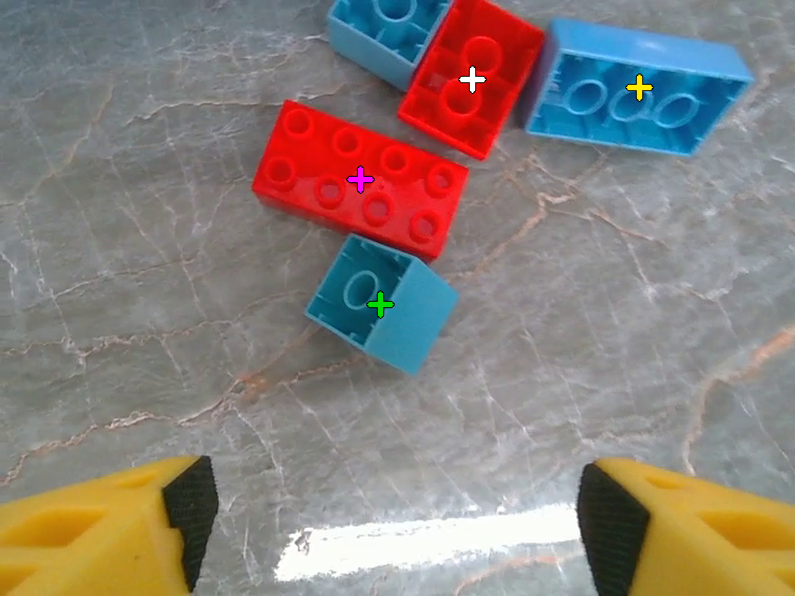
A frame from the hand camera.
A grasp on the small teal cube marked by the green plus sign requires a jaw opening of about 41 millimeters.
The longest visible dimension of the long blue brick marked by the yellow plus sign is 64 millimeters.
